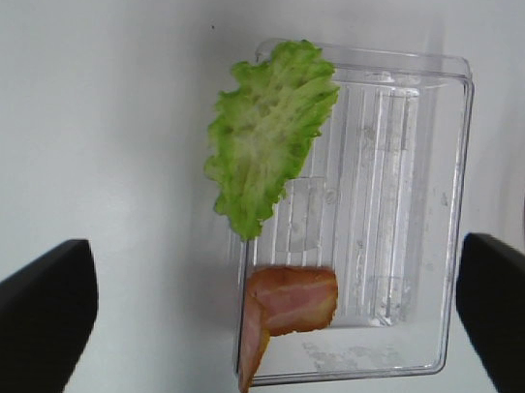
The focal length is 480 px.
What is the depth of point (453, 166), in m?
0.349
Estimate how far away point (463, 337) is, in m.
0.364
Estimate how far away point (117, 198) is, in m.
0.295
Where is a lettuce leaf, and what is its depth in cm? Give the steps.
Position in the image: (267, 131)
Opposite edges: (218, 213), (307, 41)
Size in the image = √((307 − 218)² + (213 − 41)²) = 194 px
Physical size ≈ 9.9 cm
Distance = focal length × physical size / size in the image = 480 × 9.9 / 194 = 24.5 cm
